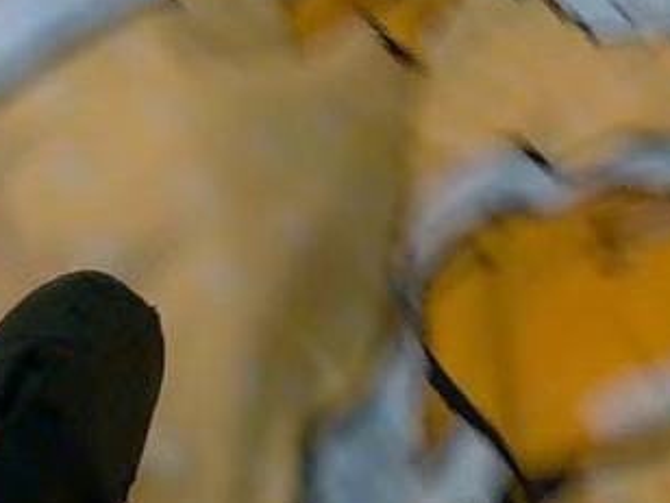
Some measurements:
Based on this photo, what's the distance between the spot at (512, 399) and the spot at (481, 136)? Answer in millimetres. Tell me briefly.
Close to 123mm.
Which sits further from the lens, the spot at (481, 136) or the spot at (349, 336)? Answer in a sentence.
The spot at (481, 136) is farther.
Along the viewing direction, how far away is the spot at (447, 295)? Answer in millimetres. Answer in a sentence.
I'd estimate 287mm.
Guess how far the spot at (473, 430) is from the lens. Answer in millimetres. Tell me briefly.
Roughly 258mm.
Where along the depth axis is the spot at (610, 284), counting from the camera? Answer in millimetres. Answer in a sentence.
It's roughly 279mm from the lens.
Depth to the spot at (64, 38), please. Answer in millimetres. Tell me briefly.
Roughly 275mm.
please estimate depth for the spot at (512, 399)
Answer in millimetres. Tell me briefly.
Maybe 260mm.
